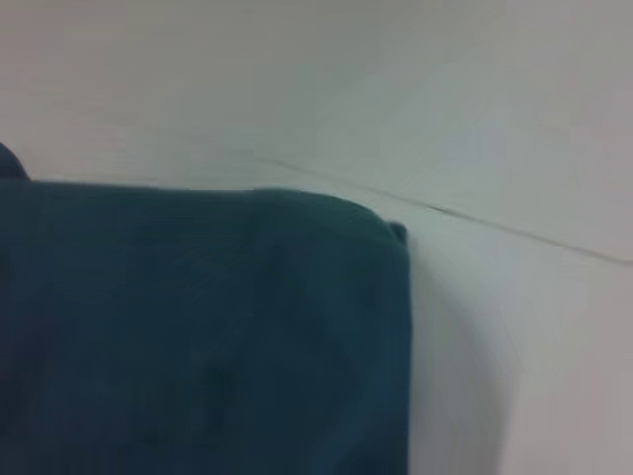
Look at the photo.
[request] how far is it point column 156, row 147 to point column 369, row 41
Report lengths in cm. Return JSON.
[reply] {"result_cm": 21.1}
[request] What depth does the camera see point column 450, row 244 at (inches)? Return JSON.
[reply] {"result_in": 13.9}
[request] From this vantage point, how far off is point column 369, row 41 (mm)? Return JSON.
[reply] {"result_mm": 513}
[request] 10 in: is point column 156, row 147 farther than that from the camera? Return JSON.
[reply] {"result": true}
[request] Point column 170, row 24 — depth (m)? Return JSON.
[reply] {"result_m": 0.533}
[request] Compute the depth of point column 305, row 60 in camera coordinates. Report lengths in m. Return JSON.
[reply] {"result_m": 0.492}
